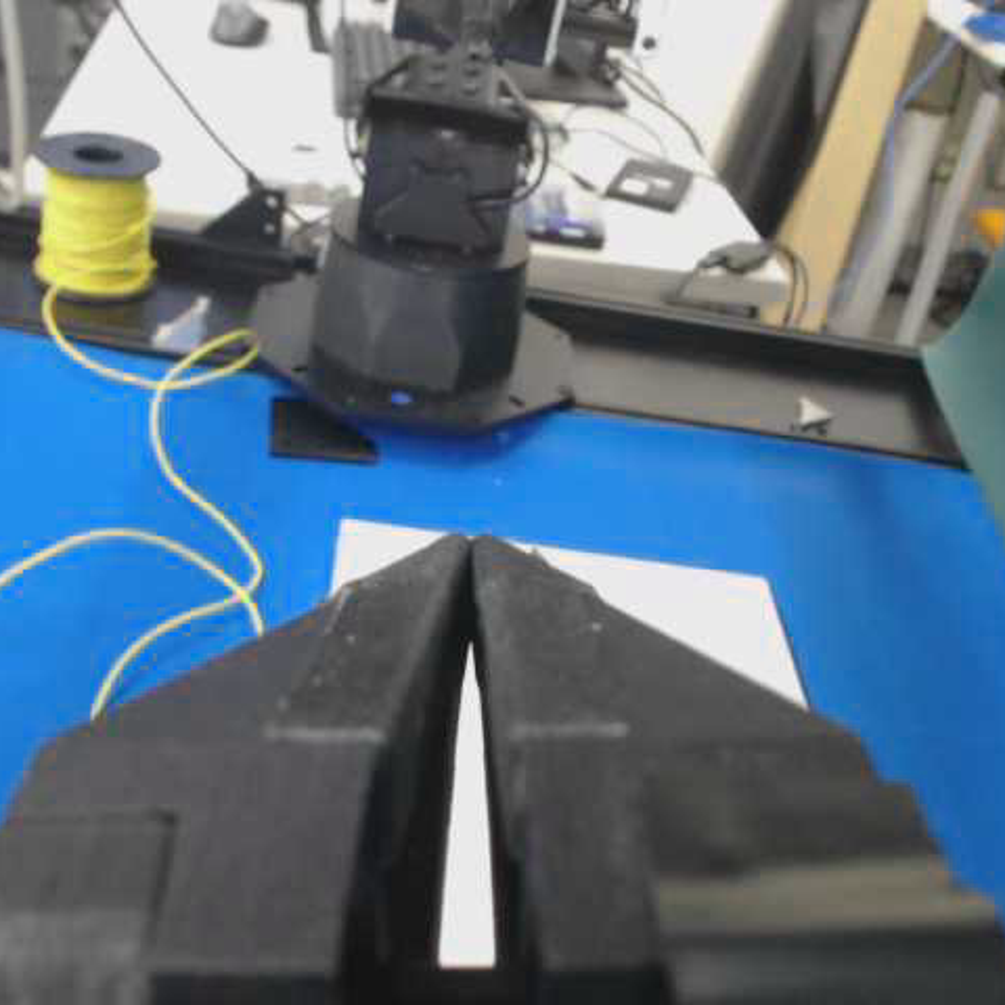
- width of the yellow solder spool: 6.9 cm
- depth to the yellow solder spool: 84.8 cm
- the yellow solder spool length estimate: 11.2 cm
